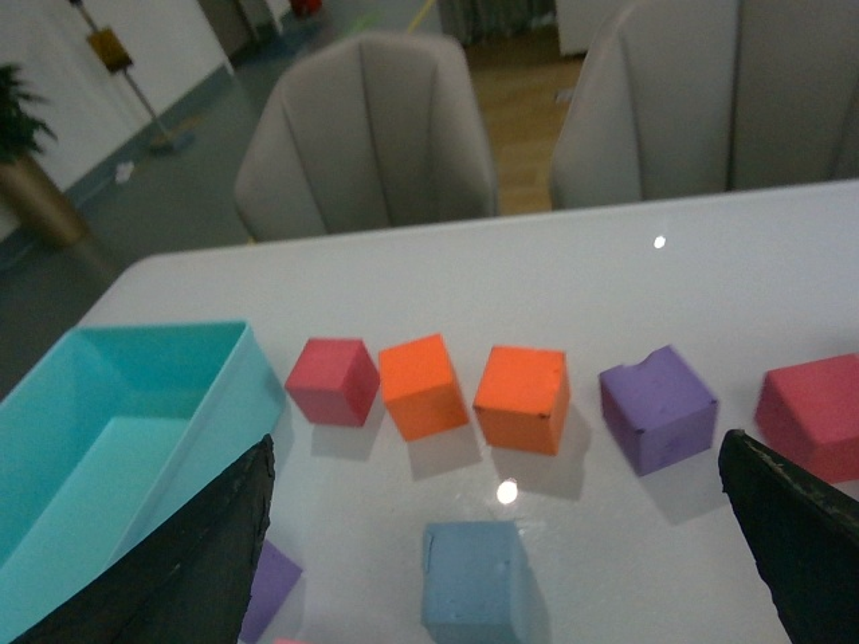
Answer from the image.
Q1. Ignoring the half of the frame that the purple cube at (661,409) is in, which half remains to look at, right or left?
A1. left

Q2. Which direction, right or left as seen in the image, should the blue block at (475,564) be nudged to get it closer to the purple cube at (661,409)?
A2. right

